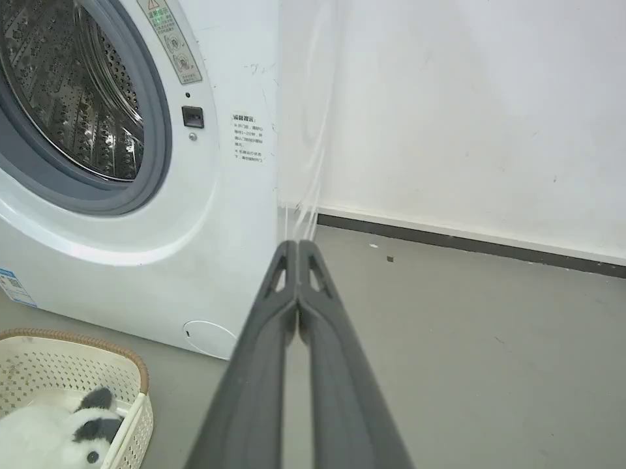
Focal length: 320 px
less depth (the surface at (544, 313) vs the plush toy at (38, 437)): The plush toy at (38, 437).
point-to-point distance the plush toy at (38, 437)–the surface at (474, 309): 87.3 centimeters.
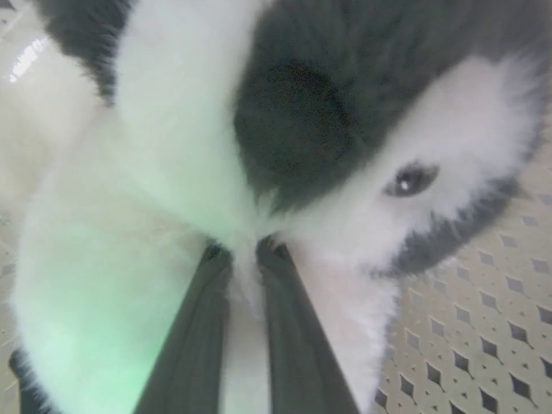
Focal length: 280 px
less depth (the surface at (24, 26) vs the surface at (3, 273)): The surface at (24, 26).
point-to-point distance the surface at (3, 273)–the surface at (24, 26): 12.6 centimeters.
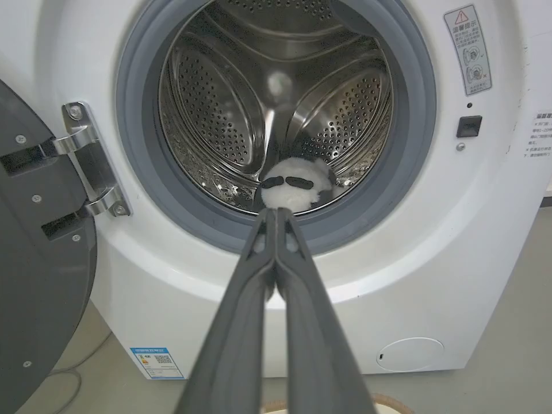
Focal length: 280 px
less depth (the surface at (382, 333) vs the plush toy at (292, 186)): The surface at (382, 333).
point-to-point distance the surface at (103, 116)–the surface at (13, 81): 8.3 centimeters.
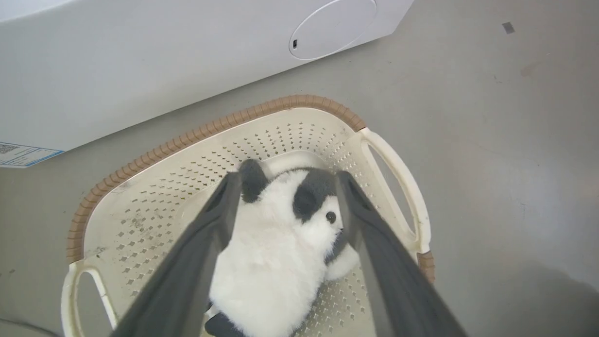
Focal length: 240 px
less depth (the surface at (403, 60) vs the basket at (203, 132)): The basket at (203, 132).
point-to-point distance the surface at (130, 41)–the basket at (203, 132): 10.7 centimeters.
